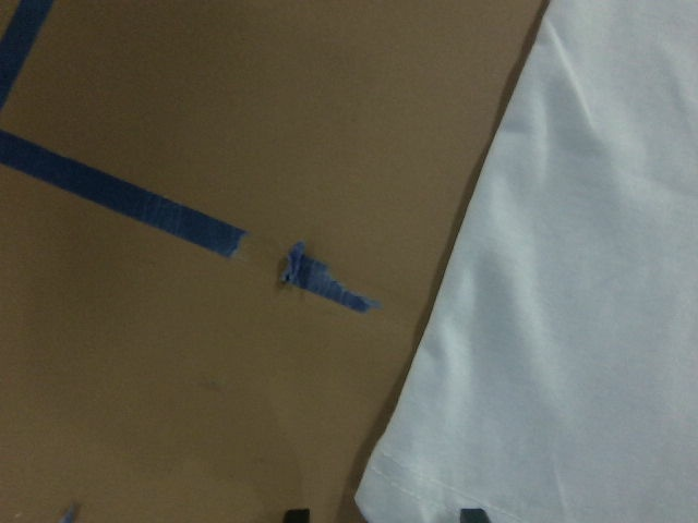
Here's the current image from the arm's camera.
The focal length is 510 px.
Input: What distance separates the spot at column 71, row 191 from the camera?
A) 6.4 in
B) 11.0 in
Output: A) 6.4 in
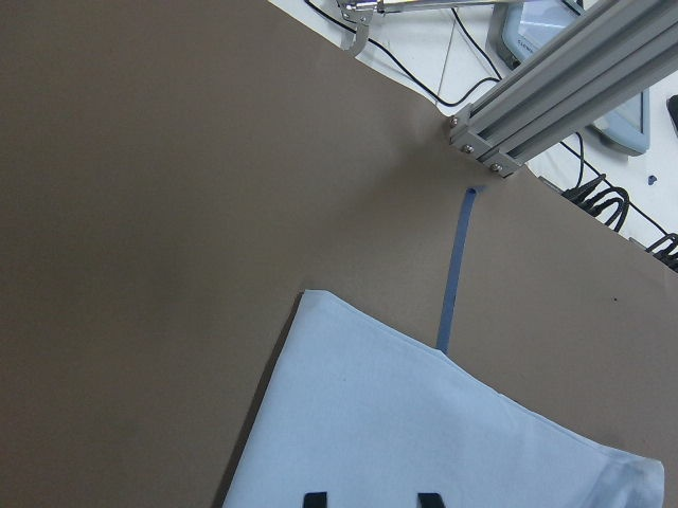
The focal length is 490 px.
Input: What distance separates the spot at column 654, row 142 from the camera?
A) 32.9 in
B) 58.5 in
C) 18.5 in
D) 104.1 in
Output: A) 32.9 in
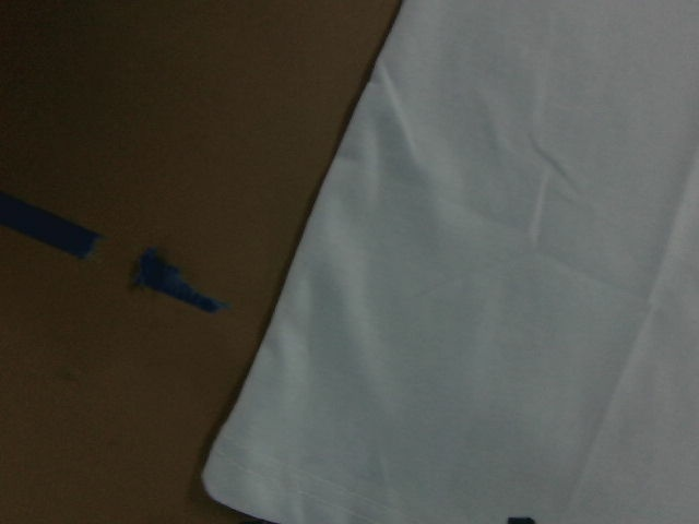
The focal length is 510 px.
Input: What distance separates the spot at column 612, row 20 from the camera?
A) 8.4 in
B) 4.2 in
Output: A) 8.4 in
